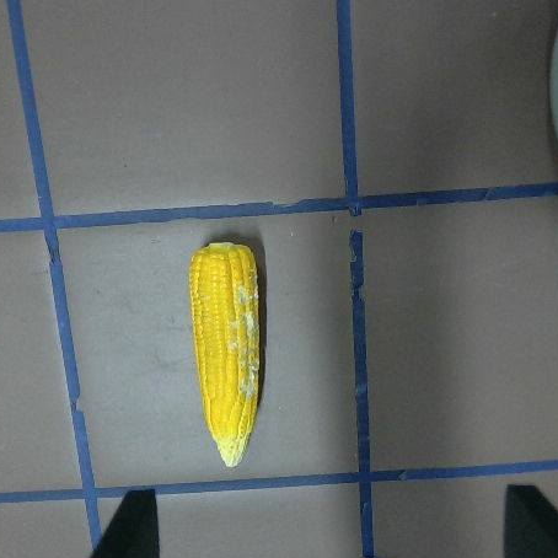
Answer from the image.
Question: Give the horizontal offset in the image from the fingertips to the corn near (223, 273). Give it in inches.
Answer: 2.2 to the left

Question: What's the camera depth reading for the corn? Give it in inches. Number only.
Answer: 16.1

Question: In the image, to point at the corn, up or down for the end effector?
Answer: up

